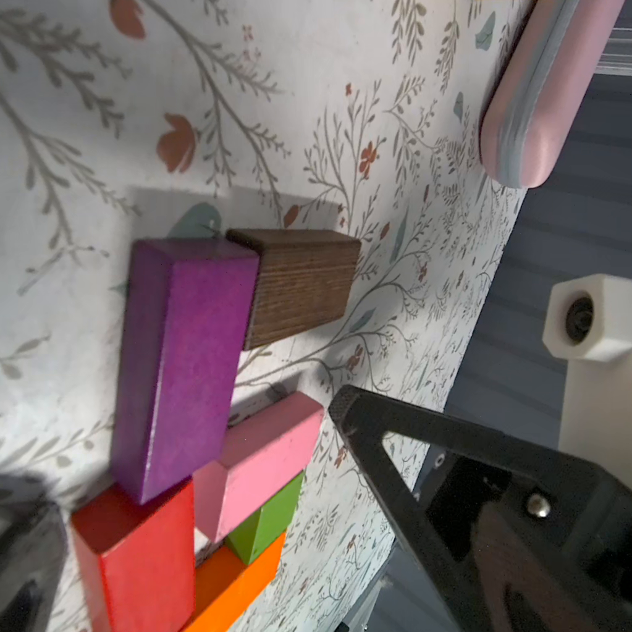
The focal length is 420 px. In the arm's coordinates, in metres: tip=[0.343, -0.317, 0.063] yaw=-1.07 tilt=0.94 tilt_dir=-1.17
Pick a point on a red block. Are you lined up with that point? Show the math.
Red block: at (138, 568)
Spot straight below the gripper: (191, 461)
Gap right in the image ≈ -0.019 m
Gap up in the image ≈ -0.020 m
Image right, in the arm's axes = (cos(yaw), sin(yaw)) = (cos(-1.07), sin(-1.07)) = (0.480, -0.877)
Image up, in the arm's axes = (-sin(yaw), cos(yaw)) = (0.877, 0.480)
Move = gap right × image right + gap up × image up = -0.019 × (0.480, -0.877) + (-0.020) × (0.877, 0.480) = (-0.027, 0.007) m
Goal = tip + move = (0.343, -0.317) + (-0.027, 0.007) = (0.316, -0.310) m
Length of the move = √((-0.027)² + 0.007²) = 0.028 m
Lined up (within 0.02 m)? 0.028 ≥ 0.02, so no
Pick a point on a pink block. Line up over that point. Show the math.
Pink block: at (260, 464)
Spot straight below the gripper: (191, 461)
Gap right in the image ≈ 0.026 m
Gap up in the image ≈ -0.026 m
Image right, in the arm's axes = (cos(yaw), sin(yaw)) = (cos(-1.07), sin(-1.07)) = (0.480, -0.877)
Image up, in the arm's axes = (-sin(yaw), cos(yaw)) = (0.877, 0.480)
Move = gap right × image right + gap up × image up = 0.026 × (0.480, -0.877) + (-0.026) × (0.877, 0.480) = (-0.010, -0.035) m
Goal = tip + move = (0.343, -0.317) + (-0.010, -0.035) = (0.333, -0.352) m
Length of the move = √((-0.010)² + (-0.035)²) = 0.036 m
Lined up already (within 0.02 m)? 0.036 ≥ 0.02, so no
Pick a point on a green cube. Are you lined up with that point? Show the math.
Green cube: at (263, 522)
Spot straight below the gripper: (191, 461)
Gap right in the image ≈ 0.027 m
Gap up in the image ≈ -0.061 m
Image right, in the arm's axes = (cos(yaw), sin(yaw)) = (cos(-1.07), sin(-1.07)) = (0.480, -0.877)
Image up, in the arm's axes = (-sin(yaw), cos(yaw)) = (0.877, 0.480)
Move = gap right × image right + gap up × image up = 0.027 × (0.480, -0.877) + (-0.061) × (0.877, 0.480) = (-0.041, -0.053) m
Goal = tip + move = (0.343, -0.317) + (-0.041, -0.053) = (0.302, -0.370) m
Length of the move = √((-0.041)² + (-0.053)²) = 0.067 m
Lined up (within 0.02 m)? 0.067 ≥ 0.02, so no
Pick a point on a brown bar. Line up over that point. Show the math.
Brown bar: at (301, 290)
Spot straight below the gripper: (191, 461)
Gap right in the image ≈ 0.047 m
Gap up in the image ≈ 0.028 m
Image right, in the arm's axes = (cos(yaw), sin(yaw)) = (cos(-1.07), sin(-1.07)) = (0.480, -0.877)
Image up, in the arm's axes = (-sin(yaw), cos(yaw)) = (0.877, 0.480)
Move = gap right × image right + gap up × image up = 0.047 × (0.480, -0.877) + 0.028 × (0.877, 0.480) = (0.047, -0.028) m
Goal = tip + move = (0.343, -0.317) + (0.047, -0.028) = (0.390, -0.345) m
Length of the move = √(0.047² + (-0.028)²) = 0.055 m
Lined up already (within 0.02 m)? 0.055 ≥ 0.02, so no
